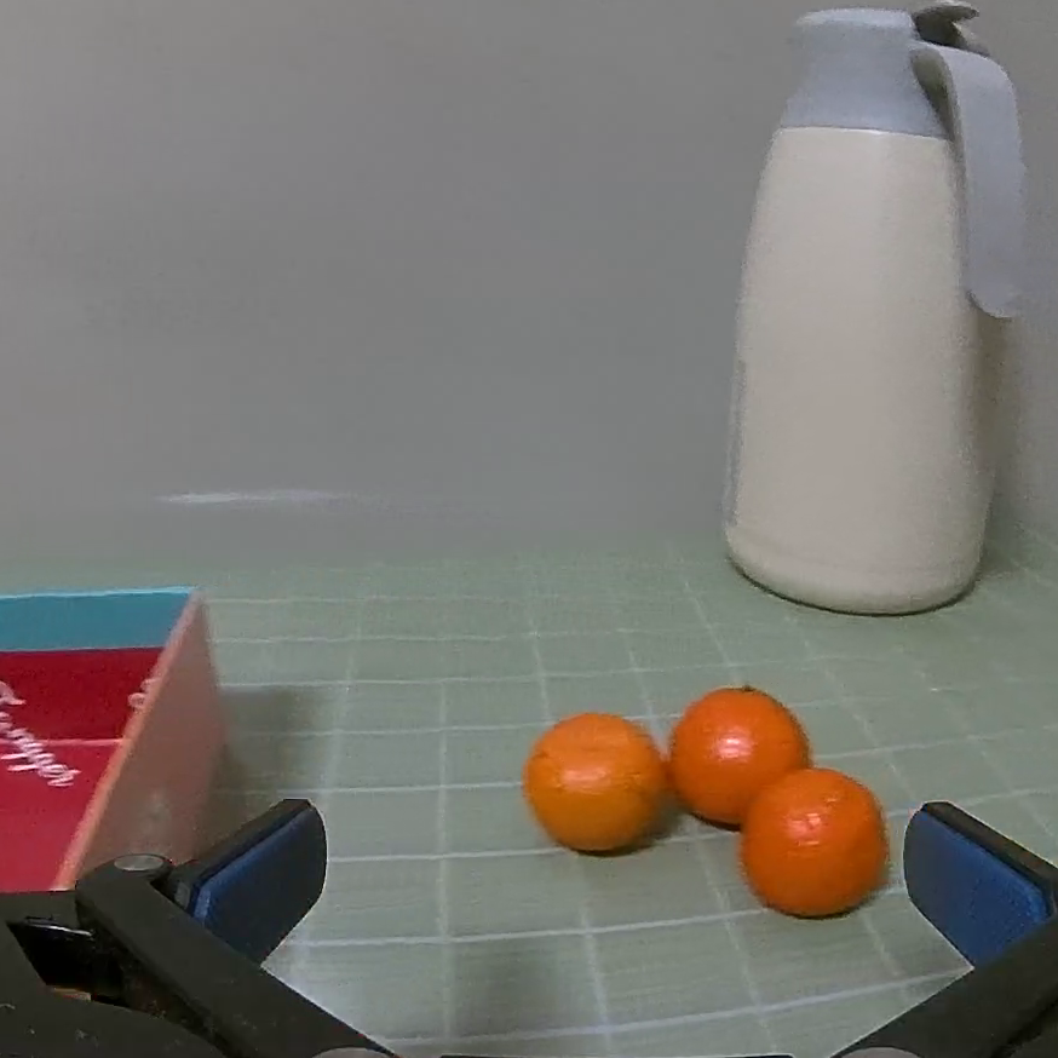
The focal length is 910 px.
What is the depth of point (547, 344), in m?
0.462
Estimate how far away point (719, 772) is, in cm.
24.5
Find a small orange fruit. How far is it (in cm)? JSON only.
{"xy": [735, 741], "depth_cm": 24.7}
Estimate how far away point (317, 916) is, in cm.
21.9
